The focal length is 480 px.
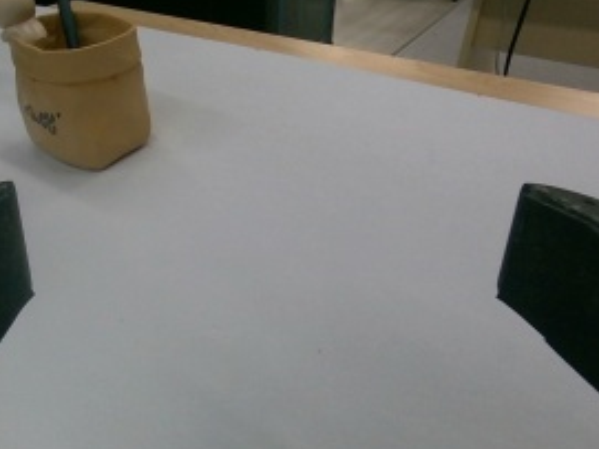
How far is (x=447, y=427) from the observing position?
0.564ft

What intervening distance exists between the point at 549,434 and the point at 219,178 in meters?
0.199

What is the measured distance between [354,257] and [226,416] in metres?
0.100

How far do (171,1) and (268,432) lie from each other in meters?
1.587

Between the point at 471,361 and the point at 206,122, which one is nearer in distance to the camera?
the point at 471,361

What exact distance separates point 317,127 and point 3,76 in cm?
29.0

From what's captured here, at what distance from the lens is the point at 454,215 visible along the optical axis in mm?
265

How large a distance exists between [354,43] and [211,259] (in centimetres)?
248.7

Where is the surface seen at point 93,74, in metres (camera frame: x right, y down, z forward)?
(-0.112, -0.082, 0.249)

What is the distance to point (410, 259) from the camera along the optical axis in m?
0.237

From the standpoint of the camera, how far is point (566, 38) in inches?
54.44

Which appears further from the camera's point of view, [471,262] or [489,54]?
[489,54]

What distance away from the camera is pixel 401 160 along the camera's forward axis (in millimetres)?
308

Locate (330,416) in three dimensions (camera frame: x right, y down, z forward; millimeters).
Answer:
(10, 67, 172)

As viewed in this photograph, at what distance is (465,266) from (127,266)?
0.160 meters

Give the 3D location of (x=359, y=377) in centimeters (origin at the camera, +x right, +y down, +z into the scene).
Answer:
(2.2, 5.7, 18.5)

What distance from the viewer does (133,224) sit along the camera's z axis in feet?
0.814

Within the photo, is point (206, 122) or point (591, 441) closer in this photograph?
point (591, 441)

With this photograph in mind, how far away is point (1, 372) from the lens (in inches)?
6.91

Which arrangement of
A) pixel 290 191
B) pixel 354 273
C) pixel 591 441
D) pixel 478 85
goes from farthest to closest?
1. pixel 478 85
2. pixel 290 191
3. pixel 354 273
4. pixel 591 441

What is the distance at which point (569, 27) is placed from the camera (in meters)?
1.366

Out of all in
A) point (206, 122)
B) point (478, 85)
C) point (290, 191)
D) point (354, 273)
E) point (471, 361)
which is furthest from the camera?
point (478, 85)

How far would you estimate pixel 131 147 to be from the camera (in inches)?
11.63
